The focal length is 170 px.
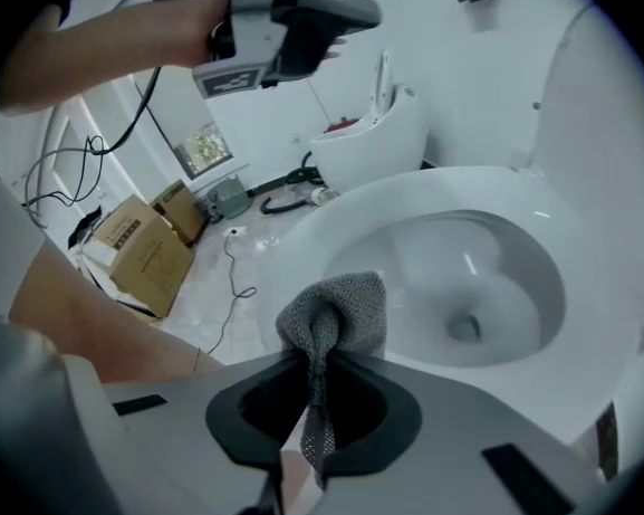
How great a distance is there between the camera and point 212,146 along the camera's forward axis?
5.022 ft

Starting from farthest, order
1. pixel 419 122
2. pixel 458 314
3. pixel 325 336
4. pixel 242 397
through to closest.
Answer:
pixel 419 122 → pixel 458 314 → pixel 325 336 → pixel 242 397

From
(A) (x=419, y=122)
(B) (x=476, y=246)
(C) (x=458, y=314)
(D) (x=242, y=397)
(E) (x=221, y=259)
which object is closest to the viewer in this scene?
(D) (x=242, y=397)

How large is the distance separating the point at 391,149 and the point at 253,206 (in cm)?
130.7

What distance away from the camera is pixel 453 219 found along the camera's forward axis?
0.794ft

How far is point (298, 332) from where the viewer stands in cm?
9.3

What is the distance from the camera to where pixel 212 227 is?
156.7cm

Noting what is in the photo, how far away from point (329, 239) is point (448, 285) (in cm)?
28.8

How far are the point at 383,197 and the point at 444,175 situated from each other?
0.12 meters

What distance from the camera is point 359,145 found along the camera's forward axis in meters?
0.78

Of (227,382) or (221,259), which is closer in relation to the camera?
(227,382)

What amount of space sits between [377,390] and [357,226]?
0.20 m

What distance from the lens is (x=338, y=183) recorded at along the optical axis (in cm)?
99.3

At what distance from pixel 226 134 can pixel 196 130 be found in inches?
20.34

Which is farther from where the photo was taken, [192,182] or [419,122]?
[192,182]

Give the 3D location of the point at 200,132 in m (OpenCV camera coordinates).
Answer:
(-1.350, -1.421, 1.408)

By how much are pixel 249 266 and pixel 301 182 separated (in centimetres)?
106.9

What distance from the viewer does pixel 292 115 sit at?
1286mm

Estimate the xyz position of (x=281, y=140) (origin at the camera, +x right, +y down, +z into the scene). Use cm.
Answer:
(-38.1, -113.5, 143.4)

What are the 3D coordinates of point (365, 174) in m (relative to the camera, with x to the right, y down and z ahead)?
(0.246, -0.467, 0.893)

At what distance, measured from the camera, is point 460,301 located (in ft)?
1.05

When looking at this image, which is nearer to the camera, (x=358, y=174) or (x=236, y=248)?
(x=358, y=174)

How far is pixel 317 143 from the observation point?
85.2 cm
